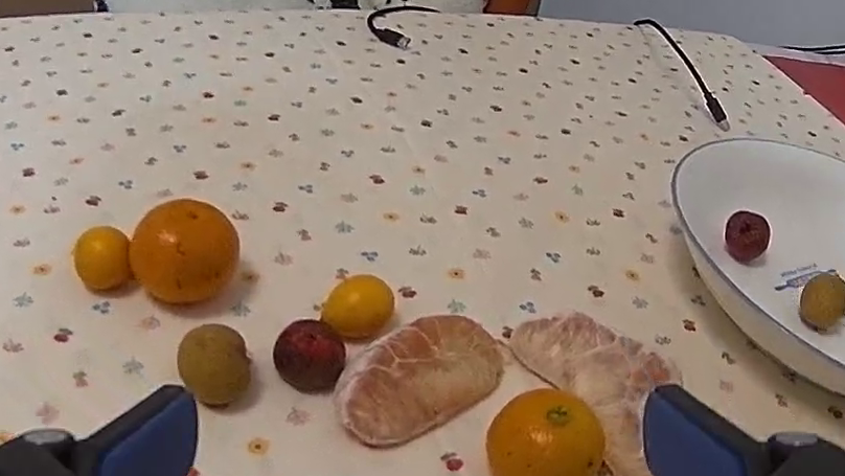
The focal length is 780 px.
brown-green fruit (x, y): (214, 363)
